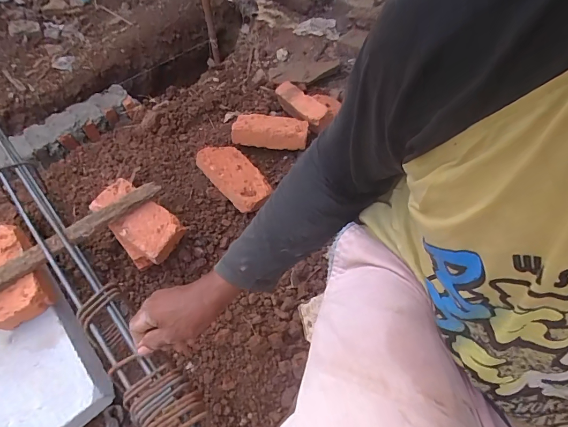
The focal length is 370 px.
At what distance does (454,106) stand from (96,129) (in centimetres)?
134.6

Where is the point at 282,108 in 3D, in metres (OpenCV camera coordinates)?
(-0.004, -0.253, 0.879)

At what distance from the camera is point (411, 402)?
0.781 ft

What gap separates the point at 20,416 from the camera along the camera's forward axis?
0.520m

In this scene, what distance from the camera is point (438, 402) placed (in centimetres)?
24.3

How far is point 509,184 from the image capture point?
7.35 inches

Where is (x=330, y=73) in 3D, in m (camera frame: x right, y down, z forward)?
(0.133, -0.405, 1.058)

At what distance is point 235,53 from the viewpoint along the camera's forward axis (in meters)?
1.279

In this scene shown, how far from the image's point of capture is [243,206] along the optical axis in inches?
27.04

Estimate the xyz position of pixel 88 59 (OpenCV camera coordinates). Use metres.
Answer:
(-0.743, -0.583, 1.364)

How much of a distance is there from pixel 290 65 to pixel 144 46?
0.680m

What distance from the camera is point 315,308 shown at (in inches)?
26.57

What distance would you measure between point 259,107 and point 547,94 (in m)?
0.756

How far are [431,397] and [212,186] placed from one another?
567 mm

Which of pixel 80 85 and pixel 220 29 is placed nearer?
pixel 80 85

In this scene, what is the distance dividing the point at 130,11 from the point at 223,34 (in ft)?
1.305

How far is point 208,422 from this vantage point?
1.995 feet

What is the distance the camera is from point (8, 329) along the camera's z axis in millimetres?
557

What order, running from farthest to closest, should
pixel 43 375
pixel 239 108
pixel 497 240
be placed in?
pixel 239 108 → pixel 43 375 → pixel 497 240

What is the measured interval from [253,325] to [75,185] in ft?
1.657

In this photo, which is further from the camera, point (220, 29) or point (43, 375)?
point (220, 29)

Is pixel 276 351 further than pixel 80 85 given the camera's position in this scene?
No

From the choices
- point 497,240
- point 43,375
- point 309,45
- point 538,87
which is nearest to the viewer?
point 538,87
